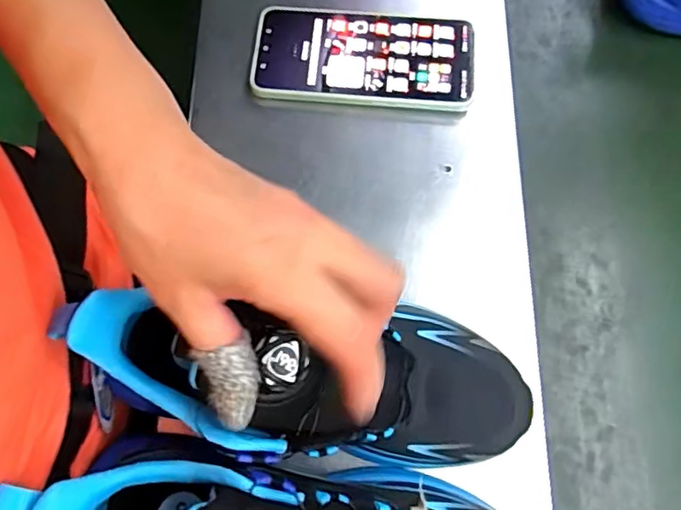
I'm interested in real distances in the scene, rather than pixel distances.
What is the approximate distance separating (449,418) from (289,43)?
28.2cm

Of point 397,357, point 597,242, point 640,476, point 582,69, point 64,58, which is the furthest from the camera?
point 582,69

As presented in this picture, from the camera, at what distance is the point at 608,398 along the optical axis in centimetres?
38.6

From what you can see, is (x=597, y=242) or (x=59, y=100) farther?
(x=597, y=242)

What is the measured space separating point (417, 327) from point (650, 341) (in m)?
0.181

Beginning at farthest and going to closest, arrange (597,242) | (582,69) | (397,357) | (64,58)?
(582,69) > (597,242) > (397,357) > (64,58)

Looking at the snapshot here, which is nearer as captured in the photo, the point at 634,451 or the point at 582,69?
the point at 634,451

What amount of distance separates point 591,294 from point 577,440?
0.097 metres

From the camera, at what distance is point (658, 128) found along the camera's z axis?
44.6cm

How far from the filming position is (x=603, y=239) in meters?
0.414

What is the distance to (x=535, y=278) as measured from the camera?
16.02 inches

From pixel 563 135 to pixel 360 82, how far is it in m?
0.160

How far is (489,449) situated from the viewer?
0.310m

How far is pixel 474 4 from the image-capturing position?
476 millimetres

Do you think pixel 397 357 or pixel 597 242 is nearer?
pixel 397 357

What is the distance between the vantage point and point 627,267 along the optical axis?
0.410m

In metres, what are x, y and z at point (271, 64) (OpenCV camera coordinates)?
(-0.051, -0.141, 0.417)

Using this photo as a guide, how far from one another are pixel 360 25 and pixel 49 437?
33.8 cm

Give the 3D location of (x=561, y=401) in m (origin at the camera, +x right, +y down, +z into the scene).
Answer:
(0.142, 0.094, 0.383)

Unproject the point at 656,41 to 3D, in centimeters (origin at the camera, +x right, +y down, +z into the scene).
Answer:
(25.5, -17.4, 47.2)

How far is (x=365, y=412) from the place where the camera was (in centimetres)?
22.9

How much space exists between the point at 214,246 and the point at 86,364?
14.4cm

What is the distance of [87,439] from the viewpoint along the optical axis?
300 millimetres
